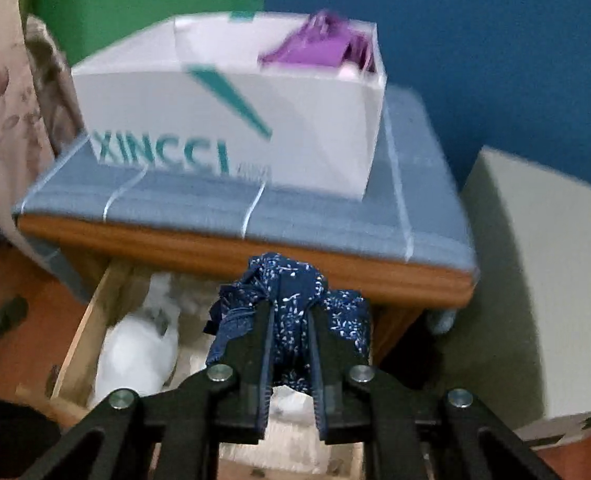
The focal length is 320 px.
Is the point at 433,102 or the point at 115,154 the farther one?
the point at 433,102

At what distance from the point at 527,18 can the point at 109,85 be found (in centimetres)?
60.9

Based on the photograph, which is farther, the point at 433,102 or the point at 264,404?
the point at 433,102

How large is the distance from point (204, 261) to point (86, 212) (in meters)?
0.119

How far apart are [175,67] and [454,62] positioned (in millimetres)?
467

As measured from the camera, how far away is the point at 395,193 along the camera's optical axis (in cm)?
28.1

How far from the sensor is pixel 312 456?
31.8 centimetres

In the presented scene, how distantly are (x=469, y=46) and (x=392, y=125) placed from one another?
252 mm

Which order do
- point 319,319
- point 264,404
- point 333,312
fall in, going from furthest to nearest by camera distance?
point 333,312 > point 319,319 > point 264,404

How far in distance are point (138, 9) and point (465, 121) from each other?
2.256 feet

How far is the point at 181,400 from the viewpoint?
0.068 m

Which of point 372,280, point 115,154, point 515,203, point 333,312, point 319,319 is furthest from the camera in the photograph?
point 515,203

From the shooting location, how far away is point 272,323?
0.107 m

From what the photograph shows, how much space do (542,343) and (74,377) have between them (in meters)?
0.513

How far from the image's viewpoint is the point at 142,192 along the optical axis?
25.4cm

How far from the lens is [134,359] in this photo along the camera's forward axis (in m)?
0.295

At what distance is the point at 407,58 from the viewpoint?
46.2 cm

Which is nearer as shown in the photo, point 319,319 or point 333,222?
point 319,319

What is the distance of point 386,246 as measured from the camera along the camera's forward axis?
0.758 feet

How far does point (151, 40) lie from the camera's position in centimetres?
32.7

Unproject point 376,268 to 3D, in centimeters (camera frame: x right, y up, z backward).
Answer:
(5.9, -2.1, -23.1)

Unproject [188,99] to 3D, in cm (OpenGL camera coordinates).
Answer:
(-8.4, 11.0, -22.6)

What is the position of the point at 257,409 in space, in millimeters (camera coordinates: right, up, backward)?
(-9, -42, -71)
